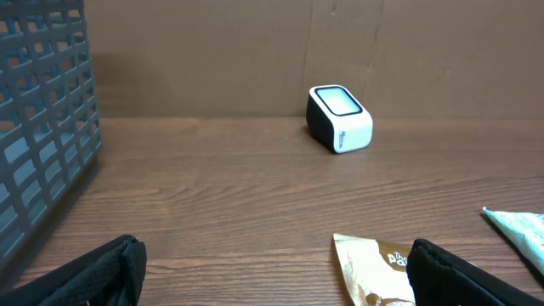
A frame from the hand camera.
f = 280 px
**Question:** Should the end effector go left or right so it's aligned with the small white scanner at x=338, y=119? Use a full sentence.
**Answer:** To line up with the small white scanner at x=338, y=119, the gripper must shift right.

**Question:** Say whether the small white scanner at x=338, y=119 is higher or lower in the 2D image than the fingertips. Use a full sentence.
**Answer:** The small white scanner at x=338, y=119 is higher in the 2D image.

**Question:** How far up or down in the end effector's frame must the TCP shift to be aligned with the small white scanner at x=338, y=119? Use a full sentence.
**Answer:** The up/down offset of the small white scanner at x=338, y=119 from the tool axis, in the tool frame, is 0.084 metres down.

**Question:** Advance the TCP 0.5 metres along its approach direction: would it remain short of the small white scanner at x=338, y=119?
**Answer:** no

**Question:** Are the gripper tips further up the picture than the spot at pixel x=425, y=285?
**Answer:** Yes.

